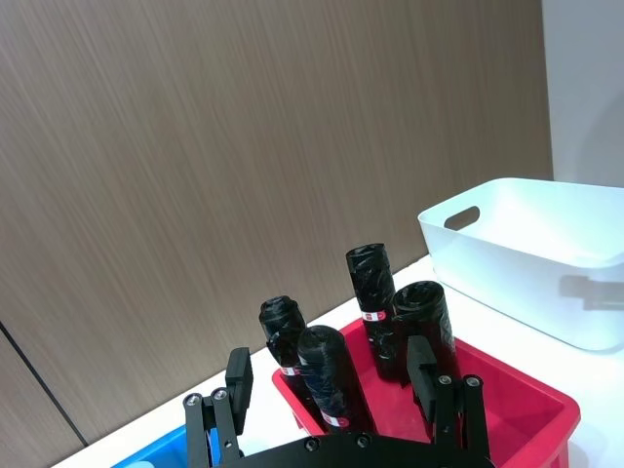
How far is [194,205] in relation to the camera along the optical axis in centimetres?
52.5

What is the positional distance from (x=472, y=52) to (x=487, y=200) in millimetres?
271

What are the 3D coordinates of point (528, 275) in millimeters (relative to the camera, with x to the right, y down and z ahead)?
(244, 53, 433)

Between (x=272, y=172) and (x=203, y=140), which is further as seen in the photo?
(x=272, y=172)

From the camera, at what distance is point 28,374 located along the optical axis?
46.9 centimetres

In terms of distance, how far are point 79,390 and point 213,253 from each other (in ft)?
0.80

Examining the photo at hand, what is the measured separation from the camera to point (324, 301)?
0.65m

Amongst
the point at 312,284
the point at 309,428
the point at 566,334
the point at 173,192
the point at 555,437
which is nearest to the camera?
the point at 555,437

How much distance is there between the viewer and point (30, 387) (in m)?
0.47

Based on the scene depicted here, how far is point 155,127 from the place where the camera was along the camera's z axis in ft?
1.60

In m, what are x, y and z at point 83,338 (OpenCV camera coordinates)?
(-0.296, 0.142, 0.490)

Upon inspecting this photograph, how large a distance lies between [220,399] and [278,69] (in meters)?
0.49

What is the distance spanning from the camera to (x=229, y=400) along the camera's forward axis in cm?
15.6

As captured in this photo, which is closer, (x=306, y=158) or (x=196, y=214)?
(x=196, y=214)

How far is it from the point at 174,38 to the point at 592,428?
2.009 feet

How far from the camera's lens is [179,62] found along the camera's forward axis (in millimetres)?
486

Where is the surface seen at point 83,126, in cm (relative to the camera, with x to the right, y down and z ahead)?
(-27.4, -12.2, 45.3)

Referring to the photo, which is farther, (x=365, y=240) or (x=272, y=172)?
(x=365, y=240)

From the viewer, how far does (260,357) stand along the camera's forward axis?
592 mm

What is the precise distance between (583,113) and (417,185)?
1.245 ft

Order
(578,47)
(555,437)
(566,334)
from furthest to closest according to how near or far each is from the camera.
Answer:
(578,47) → (566,334) → (555,437)

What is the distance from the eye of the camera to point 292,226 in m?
0.60

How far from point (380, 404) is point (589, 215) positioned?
39.9 centimetres
